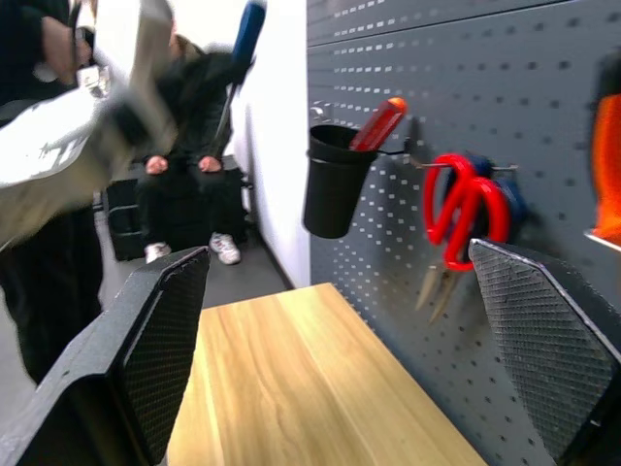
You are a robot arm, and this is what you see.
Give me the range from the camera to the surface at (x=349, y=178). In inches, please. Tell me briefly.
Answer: The surface at (x=349, y=178) has a depth from the camera of 15.9 inches.
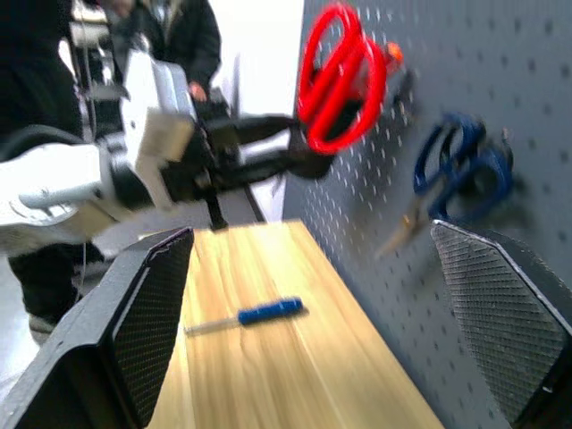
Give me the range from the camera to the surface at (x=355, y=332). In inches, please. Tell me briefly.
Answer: The surface at (x=355, y=332) has a depth from the camera of 17.9 inches.
